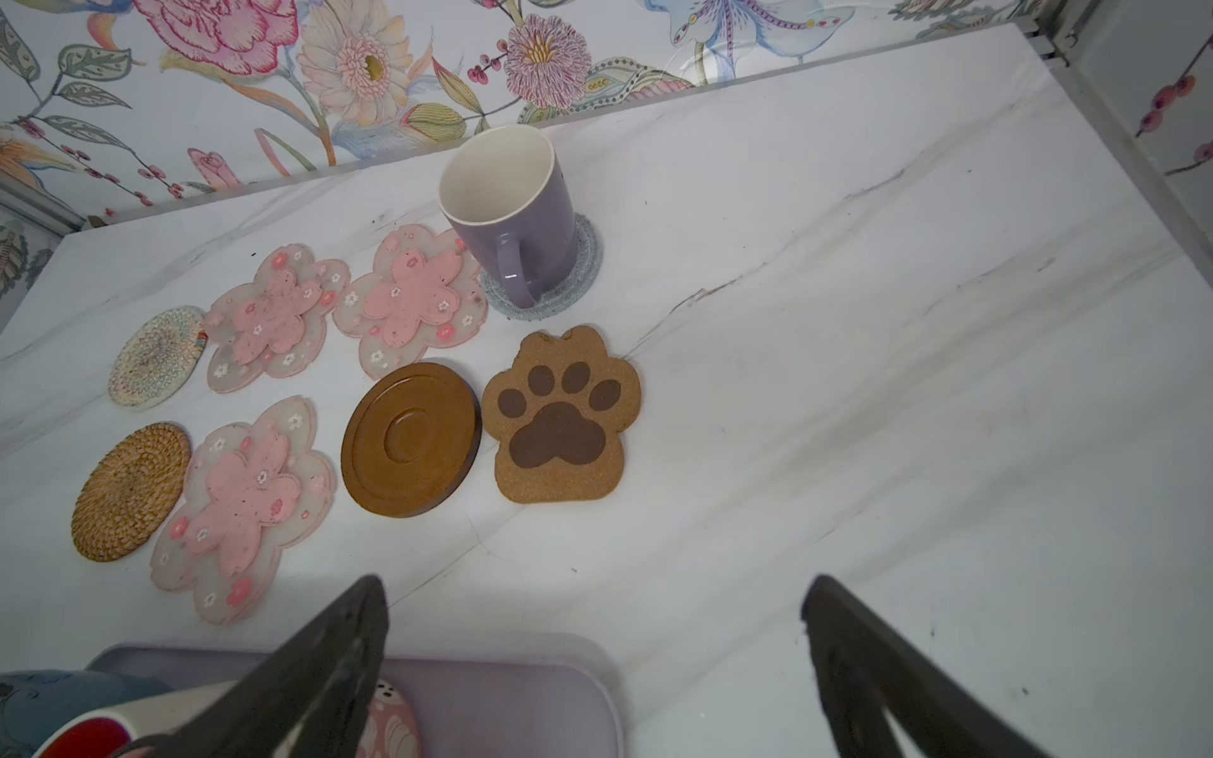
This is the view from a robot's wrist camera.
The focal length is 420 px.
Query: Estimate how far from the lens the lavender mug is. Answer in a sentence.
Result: The estimated depth of the lavender mug from the camera is 33.0 cm.
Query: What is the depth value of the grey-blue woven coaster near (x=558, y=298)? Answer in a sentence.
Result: The grey-blue woven coaster near (x=558, y=298) lies at roughly 34.1 cm from the camera.
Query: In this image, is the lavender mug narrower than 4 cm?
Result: No
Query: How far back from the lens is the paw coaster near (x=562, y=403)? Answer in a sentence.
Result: The camera's distance to the paw coaster near (x=562, y=403) comes out to 30.2 cm.
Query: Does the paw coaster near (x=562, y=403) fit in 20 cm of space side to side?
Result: Yes
